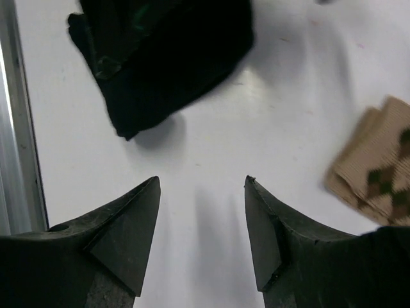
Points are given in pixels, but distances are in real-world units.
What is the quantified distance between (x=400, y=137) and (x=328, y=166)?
0.06 m

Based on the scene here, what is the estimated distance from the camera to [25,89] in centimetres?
21.7

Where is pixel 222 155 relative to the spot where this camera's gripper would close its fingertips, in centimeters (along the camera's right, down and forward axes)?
(1.6, -1.6, 6.1)

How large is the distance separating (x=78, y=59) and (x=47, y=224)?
0.15m

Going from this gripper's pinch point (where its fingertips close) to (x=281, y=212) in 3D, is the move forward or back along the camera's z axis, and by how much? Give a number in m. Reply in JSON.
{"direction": "back", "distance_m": 0.057}

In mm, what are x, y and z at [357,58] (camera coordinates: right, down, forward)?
(120, -77, 203)

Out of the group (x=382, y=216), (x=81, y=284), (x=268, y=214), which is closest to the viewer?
(x=81, y=284)

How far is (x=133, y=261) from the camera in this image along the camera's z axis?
10.2 centimetres

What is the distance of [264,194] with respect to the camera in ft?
0.38

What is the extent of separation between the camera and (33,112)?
0.22 m

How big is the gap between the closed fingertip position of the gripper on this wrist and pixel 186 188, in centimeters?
6.5

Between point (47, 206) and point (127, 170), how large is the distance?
0.258 feet

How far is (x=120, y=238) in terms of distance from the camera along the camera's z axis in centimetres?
8.8

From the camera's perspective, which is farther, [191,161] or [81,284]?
[191,161]

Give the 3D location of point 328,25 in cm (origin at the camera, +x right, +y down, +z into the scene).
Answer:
(9.7, -10.4, 20.4)

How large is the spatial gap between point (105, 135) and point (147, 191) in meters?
0.11

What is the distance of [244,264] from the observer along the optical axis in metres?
0.21

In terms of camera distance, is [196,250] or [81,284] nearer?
[81,284]

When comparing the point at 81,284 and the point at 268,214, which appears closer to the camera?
the point at 81,284

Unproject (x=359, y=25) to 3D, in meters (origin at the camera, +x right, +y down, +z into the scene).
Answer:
(0.121, -0.103, 0.203)

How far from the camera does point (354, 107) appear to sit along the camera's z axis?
204mm

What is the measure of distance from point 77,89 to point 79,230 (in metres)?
0.18

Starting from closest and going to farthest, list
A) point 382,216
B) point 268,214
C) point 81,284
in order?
1. point 81,284
2. point 268,214
3. point 382,216

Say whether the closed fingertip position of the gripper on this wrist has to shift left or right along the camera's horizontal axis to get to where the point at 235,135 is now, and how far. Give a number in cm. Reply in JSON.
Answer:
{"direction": "right", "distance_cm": 2.7}

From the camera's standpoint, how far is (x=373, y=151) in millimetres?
192

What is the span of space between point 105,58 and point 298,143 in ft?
0.53

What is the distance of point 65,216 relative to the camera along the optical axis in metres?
0.22
